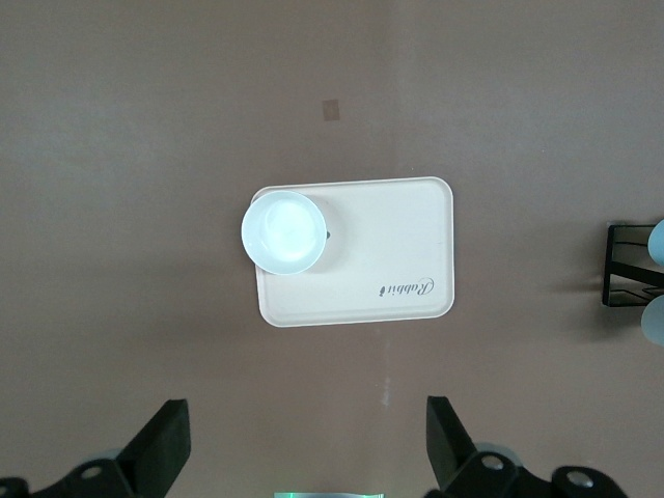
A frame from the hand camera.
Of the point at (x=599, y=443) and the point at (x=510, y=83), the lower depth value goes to the point at (x=510, y=83).
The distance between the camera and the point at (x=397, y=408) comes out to 66.8 centimeters.
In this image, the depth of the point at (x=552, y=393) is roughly 66.7 centimeters.
